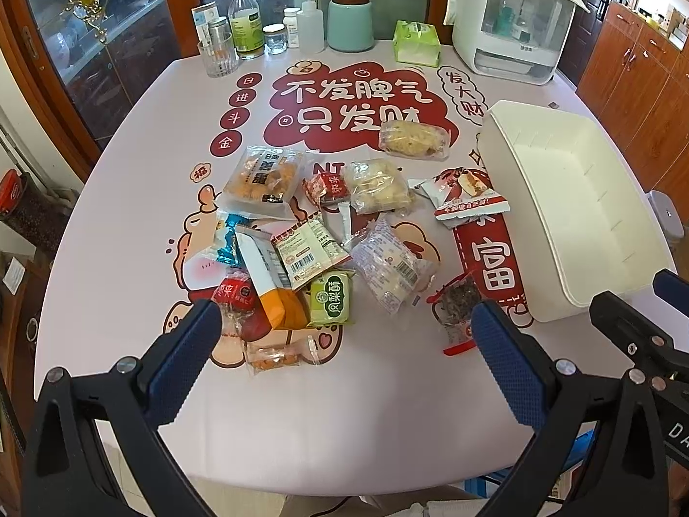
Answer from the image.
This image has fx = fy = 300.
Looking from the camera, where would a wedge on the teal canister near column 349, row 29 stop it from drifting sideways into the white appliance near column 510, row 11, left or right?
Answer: right
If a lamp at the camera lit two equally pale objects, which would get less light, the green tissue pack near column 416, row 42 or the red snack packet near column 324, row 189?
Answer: the green tissue pack
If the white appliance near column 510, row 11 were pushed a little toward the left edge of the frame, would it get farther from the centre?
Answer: no
